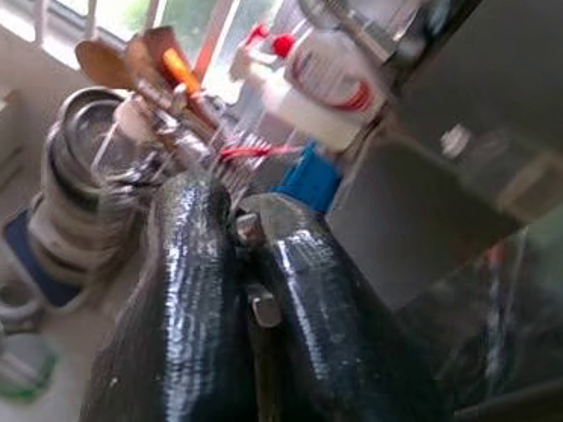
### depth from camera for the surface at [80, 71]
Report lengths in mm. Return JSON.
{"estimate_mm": 1009}

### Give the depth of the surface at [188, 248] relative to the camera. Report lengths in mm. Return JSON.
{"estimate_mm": 72}

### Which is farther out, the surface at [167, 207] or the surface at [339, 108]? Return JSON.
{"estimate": "surface at [339, 108]"}

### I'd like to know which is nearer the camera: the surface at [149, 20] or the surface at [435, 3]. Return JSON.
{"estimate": "surface at [435, 3]"}

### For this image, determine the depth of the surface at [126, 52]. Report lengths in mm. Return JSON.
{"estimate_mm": 898}

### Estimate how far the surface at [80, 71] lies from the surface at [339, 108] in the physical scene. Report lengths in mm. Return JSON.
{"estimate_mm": 510}

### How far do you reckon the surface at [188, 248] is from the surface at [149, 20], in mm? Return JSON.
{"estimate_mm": 952}

